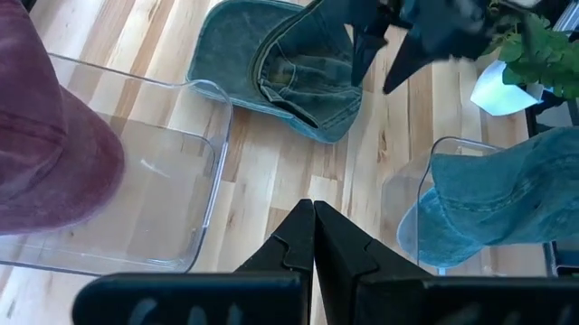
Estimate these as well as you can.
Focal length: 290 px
measured depth of the point at (89, 42): 35.6 cm
measured depth of the point at (508, 238): 27.0 cm
measured depth of the point at (223, 229): 32.8 cm
measured depth of the point at (304, 211): 9.3 cm
measured depth of the point at (239, 186): 34.7 cm
measured depth of the point at (77, 255): 28.8 cm
estimated 3D distance, the point at (237, 177) to the point at (223, 229): 6.3 cm
lens-to-point at (237, 177) distance: 35.0 cm
